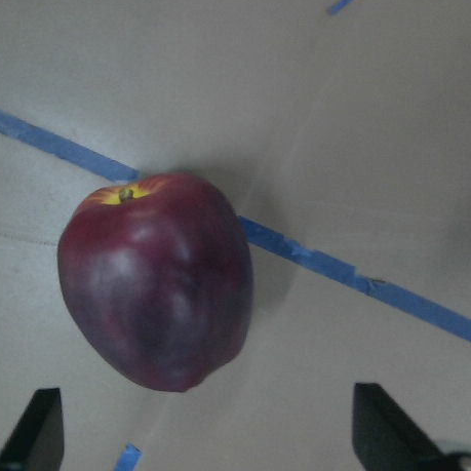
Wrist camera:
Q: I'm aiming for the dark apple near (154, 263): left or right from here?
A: I'd say left.
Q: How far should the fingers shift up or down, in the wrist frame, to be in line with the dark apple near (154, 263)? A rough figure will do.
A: Just 0.05 m up.
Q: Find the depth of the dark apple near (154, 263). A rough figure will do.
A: About 0.16 m from the camera.
